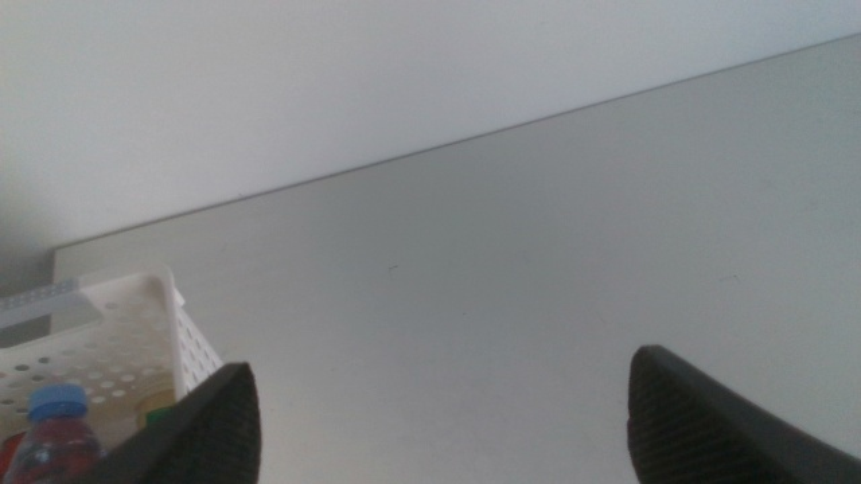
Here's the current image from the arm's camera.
For alignment with the bottle at pixel [58, 452], what lateral step should the arm take, in cm? left by 22.2 cm
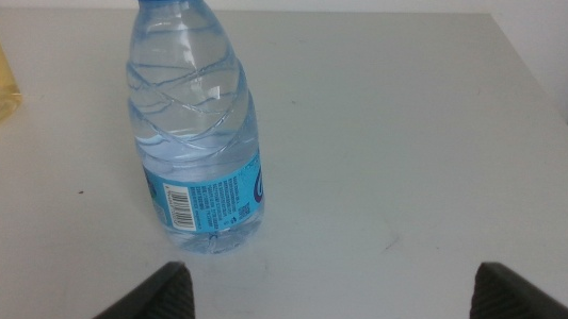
For alignment with the bottle at pixel [192, 106], what lateral step should the arm take, in cm? left by 6.1 cm
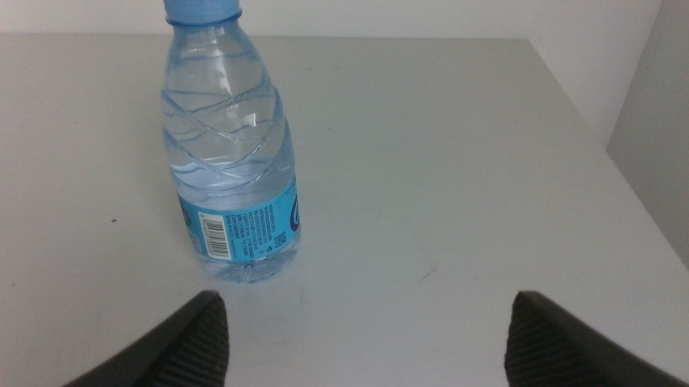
For alignment with the bottle at pixel [226, 130], what lateral step should the arm take, in cm? left by 6.1 cm
